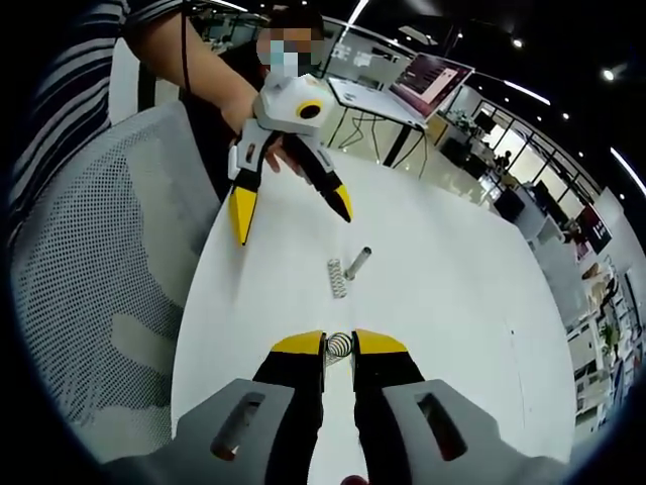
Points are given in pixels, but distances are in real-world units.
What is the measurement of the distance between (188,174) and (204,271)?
0.125 metres

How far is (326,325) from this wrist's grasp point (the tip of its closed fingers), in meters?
0.111

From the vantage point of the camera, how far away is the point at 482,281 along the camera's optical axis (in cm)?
38.8

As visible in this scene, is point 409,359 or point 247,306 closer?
point 409,359

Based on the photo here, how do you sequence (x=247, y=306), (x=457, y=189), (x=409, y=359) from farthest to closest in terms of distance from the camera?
(x=457, y=189), (x=247, y=306), (x=409, y=359)

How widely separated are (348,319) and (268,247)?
138mm

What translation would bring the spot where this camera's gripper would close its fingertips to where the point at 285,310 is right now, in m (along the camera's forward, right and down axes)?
(0.102, -0.055, 0.016)

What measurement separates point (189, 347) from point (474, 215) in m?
0.798

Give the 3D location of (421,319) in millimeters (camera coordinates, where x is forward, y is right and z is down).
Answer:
(275, 130, 114)

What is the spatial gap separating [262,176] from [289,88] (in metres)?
0.224

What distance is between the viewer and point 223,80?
7.32 inches

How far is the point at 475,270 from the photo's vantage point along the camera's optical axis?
404 millimetres

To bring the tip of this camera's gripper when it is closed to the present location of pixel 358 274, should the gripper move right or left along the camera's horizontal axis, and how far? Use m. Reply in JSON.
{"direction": "right", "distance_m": 0.035}

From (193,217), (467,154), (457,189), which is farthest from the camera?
(467,154)

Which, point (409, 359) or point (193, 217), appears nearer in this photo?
point (409, 359)

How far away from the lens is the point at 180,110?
0.559 ft

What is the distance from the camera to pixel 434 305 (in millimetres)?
299

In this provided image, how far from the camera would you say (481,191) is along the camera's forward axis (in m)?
3.618

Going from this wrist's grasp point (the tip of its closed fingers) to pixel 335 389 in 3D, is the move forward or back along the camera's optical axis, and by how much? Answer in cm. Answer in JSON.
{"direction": "forward", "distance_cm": 5.7}

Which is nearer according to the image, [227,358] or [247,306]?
[227,358]

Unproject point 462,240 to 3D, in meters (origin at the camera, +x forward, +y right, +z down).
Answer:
(0.463, 0.328, 0.001)

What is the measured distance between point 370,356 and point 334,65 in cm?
523.8

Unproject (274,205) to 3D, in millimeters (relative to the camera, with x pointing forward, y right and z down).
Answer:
(331, -91, -56)

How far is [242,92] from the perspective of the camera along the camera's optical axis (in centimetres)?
19.9

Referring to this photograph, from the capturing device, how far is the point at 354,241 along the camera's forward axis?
1.099 ft

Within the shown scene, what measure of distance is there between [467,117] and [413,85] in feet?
15.887

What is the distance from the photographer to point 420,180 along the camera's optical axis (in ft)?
1.982
